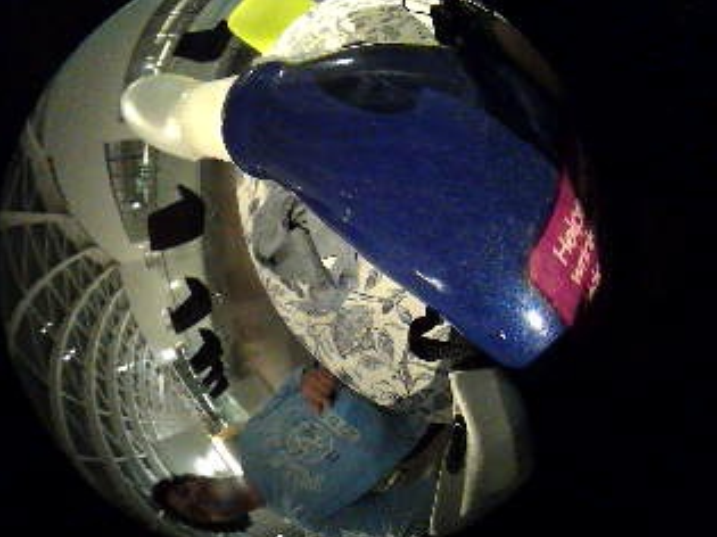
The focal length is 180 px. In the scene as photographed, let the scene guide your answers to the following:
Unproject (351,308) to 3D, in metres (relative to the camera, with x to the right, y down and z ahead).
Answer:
(-0.009, 0.061, 0.270)

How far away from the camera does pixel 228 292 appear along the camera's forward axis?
8.162 feet

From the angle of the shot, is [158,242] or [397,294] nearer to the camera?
[397,294]

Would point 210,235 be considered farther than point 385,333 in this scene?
Yes

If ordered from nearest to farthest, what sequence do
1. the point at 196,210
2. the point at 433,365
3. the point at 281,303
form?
the point at 433,365 < the point at 281,303 < the point at 196,210

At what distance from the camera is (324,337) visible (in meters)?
0.32

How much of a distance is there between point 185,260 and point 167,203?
4.348 feet

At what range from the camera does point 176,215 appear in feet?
4.00

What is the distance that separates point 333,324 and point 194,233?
7.989 feet

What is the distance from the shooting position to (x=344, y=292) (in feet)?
0.86

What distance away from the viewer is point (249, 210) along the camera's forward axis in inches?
14.12

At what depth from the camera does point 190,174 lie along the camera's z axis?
6.516 feet

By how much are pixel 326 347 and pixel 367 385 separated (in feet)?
0.34

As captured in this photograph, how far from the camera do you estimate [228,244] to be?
7.149 ft

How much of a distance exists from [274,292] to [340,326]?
178 mm

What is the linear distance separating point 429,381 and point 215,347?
162.15 inches

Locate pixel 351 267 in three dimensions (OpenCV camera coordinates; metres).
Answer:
(-0.009, -0.002, 0.246)

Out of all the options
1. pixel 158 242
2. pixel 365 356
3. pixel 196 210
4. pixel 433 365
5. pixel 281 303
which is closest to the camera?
pixel 433 365

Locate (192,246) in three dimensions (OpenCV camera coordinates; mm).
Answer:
(-3165, -395, 2425)

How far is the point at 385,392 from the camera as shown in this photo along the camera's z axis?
275mm

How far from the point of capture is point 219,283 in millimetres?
2522

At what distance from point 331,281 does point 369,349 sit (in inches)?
4.97

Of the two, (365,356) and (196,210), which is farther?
(196,210)
